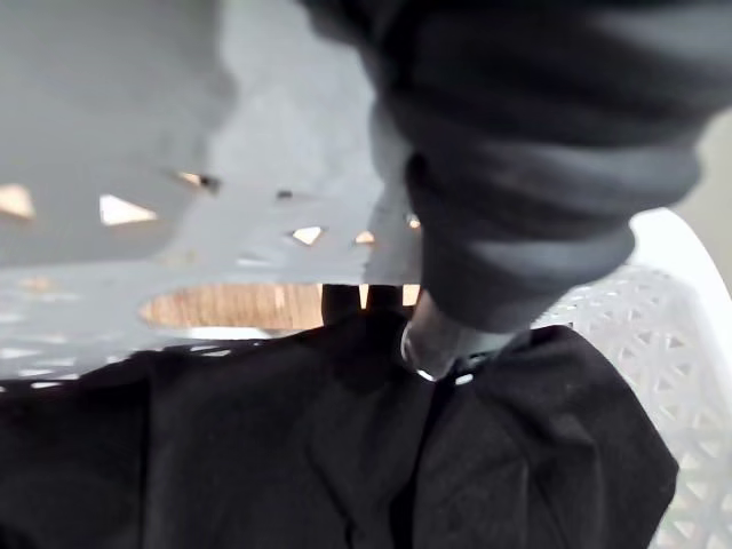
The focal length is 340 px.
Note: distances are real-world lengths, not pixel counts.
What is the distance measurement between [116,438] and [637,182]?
16.3 centimetres

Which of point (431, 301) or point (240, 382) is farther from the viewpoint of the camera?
point (240, 382)

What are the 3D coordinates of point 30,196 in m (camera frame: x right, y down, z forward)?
(-0.061, -0.016, 0.061)

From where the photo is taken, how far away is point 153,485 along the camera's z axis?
0.375ft

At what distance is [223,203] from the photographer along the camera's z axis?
0.225 feet

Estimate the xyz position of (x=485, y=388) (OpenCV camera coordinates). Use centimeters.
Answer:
(4.2, 4.0, 13.3)

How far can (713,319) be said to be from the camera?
5.85 inches

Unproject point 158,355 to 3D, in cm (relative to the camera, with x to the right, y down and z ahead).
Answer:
(-8.0, 2.6, 12.8)

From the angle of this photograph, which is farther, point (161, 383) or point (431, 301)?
point (161, 383)

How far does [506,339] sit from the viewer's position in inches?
3.36

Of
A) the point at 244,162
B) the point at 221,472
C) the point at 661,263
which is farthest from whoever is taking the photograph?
the point at 661,263

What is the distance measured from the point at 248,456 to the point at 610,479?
0.133 m

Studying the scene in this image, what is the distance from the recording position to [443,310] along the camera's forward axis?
0.081m

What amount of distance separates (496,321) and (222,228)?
6.3 centimetres

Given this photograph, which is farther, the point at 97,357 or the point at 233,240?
the point at 97,357

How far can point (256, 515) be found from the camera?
0.114 meters

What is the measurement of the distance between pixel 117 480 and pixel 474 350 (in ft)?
0.415

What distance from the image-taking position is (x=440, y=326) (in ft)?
0.286

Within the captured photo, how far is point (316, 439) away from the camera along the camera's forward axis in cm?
12.2

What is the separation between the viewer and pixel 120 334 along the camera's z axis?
110 mm

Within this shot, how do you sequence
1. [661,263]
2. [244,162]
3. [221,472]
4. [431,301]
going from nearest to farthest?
1. [244,162]
2. [431,301]
3. [221,472]
4. [661,263]

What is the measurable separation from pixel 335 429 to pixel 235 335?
0.051 meters
